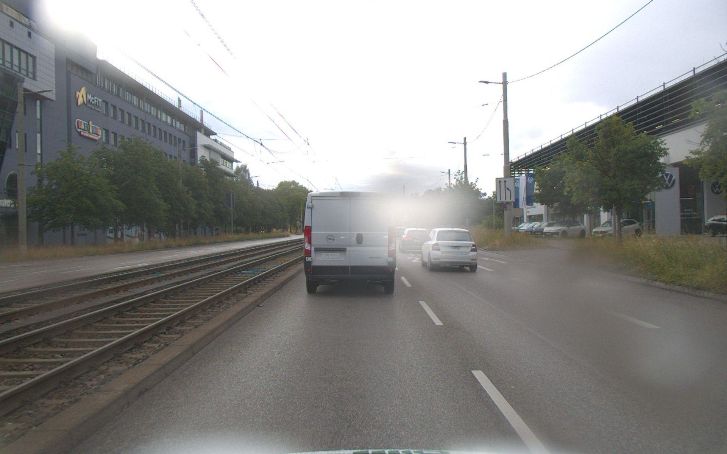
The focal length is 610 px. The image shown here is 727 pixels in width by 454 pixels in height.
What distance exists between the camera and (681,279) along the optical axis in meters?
15.6

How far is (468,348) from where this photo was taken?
7.74 metres

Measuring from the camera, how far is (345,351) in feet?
24.7

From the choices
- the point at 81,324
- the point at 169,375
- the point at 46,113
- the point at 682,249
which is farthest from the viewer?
the point at 46,113

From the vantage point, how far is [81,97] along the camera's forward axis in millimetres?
72707

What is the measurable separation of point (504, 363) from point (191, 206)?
62907 mm

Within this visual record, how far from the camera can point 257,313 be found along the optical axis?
10690 millimetres

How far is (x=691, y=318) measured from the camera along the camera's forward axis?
34.4 ft

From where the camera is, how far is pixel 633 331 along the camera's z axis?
909 centimetres

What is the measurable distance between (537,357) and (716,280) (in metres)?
9.35

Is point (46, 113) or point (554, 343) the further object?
point (46, 113)

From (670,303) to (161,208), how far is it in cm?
5305

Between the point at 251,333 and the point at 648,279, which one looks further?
the point at 648,279

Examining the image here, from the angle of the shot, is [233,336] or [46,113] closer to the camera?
[233,336]

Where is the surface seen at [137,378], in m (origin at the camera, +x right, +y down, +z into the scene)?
(-2.14, 1.36, 5.64)

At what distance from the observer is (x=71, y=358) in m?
7.48

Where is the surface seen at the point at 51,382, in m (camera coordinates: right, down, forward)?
(-2.99, 1.42, 5.74)

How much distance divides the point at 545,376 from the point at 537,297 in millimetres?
7031

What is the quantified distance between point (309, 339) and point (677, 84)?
54.5m

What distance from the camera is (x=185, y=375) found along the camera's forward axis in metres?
6.29

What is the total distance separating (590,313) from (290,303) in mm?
5643

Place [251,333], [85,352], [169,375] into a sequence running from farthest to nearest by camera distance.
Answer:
[251,333]
[85,352]
[169,375]

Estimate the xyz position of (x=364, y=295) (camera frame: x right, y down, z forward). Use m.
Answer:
(-0.10, 1.51, 13.35)
